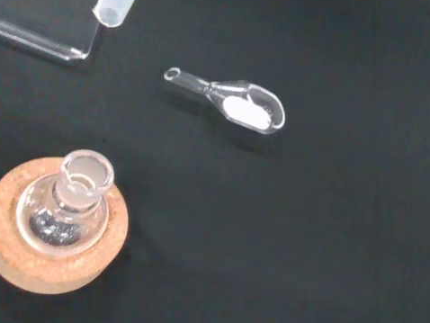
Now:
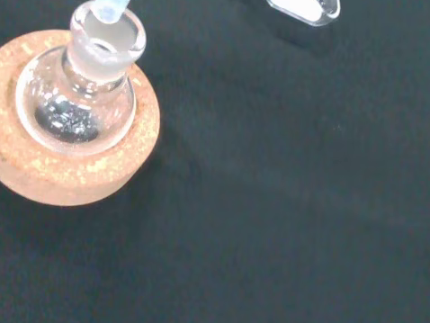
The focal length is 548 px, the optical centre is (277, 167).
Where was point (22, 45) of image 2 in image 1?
[22, 172]
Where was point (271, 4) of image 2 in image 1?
[227, 118]
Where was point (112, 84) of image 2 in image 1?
[89, 206]
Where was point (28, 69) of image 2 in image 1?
[26, 193]
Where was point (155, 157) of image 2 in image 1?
[125, 250]
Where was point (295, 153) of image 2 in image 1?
[243, 241]
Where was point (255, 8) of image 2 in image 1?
[214, 121]
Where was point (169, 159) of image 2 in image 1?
[136, 251]
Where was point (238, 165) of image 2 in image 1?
[194, 253]
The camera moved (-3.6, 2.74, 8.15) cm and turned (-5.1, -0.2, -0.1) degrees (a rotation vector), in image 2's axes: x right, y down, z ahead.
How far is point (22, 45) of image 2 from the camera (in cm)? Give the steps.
Match in image 1: (22, 172)
Lens distortion: small
Corrected for the turn = (22, 172) rotated by (5.1, 0.2, 0.1) degrees = (24, 123)
Disparity in y = 123 − 45 = 78 px
Pixels from centre = 123 − 167 = -44 px
Depth = (focal length × move down − pixels from centre × move ahead) ÷ disparity = (548 × 2.74 − (-44) × 8.15) ÷ 78 = (1501.52 − (-358.6)) ÷ 78 = 1860.12 ÷ 78 = 23.8 cm
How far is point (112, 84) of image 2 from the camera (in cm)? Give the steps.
Match in image 1: (89, 206)
Lens distortion: small
Corrected for the turn = (89, 206) rotated by (5.1, 0.2, 0.1) degrees = (92, 157)
Disparity in y = 157 − 84 = 73 px
Pixels from centre = 157 − 167 = -10 px
Depth = (focal length × move down − pixels from centre × move ahead) ÷ disparity = (548 × 2.74 − (-10) × 8.15) ÷ 73 = (1501.52 − (-81.5)) ÷ 73 = 1583.02 ÷ 73 = 21.7 cm
